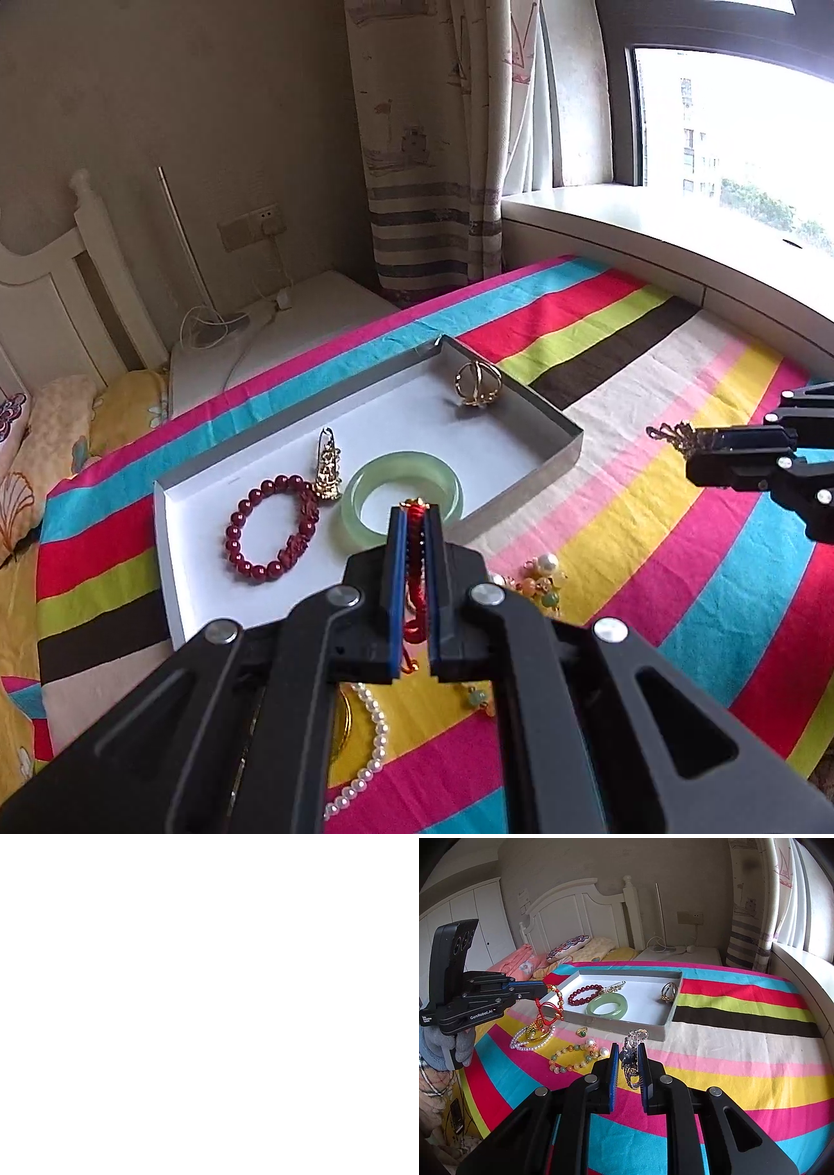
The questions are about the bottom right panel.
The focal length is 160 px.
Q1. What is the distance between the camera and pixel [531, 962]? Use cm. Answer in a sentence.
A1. Looking through the camera, pixel [531, 962] is about 113 cm away.

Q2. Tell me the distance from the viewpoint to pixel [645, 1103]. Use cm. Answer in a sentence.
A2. Pixel [645, 1103] lies at roughly 6 cm from the camera.

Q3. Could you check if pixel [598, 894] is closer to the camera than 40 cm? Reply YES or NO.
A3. NO

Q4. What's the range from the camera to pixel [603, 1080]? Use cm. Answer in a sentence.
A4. From the lens, pixel [603, 1080] is about 8 cm away.

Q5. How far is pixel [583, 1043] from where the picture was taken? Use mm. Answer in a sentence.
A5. In camera coordinates, pixel [583, 1043] has a depth of 251 mm.

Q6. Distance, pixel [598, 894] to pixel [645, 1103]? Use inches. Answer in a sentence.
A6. The straight-line distance between pixel [598, 894] and pixel [645, 1103] is 52 in.

